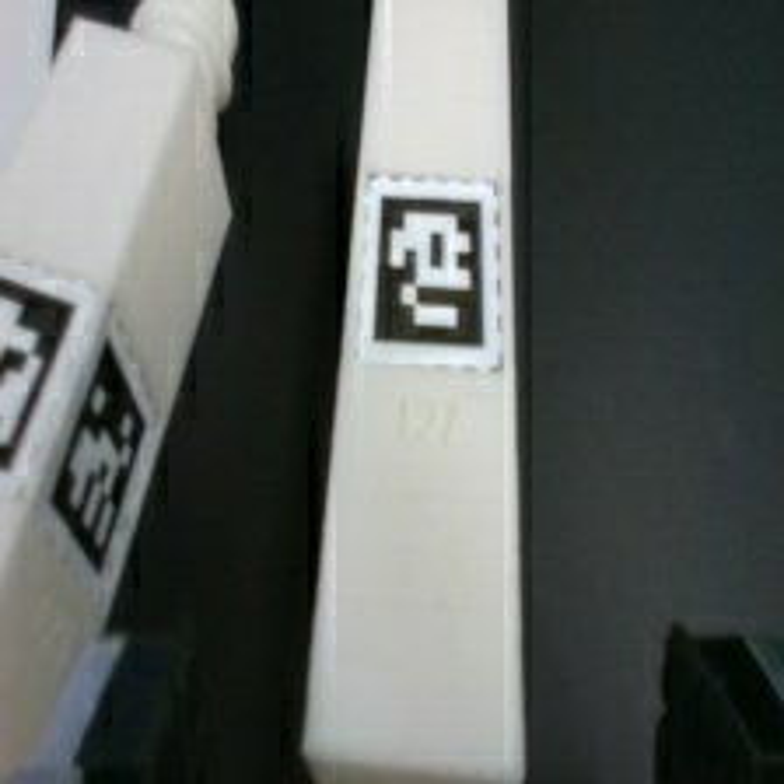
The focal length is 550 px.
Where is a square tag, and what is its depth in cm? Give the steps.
Position in the image: (432, 281)
Edge pixels: (365, 274), (498, 274)
Apparent size = 498 − 365 = 133 px
Real size ≈ 2.5 cm
Depth = focal length × real size / apparent size = 550 × 2.5 / 133 = 10.3 cm
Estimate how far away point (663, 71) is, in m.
0.164
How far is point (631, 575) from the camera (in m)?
0.116
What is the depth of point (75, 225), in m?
0.107
